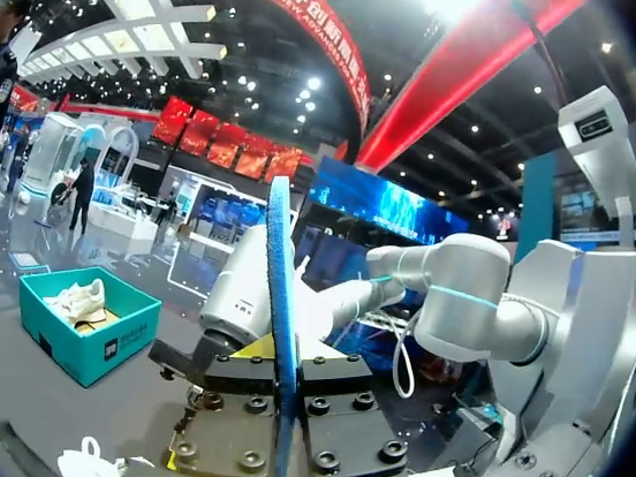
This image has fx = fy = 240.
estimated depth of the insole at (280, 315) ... 8cm
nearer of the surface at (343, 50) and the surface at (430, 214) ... The surface at (430, 214)
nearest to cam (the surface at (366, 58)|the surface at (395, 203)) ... The surface at (395, 203)
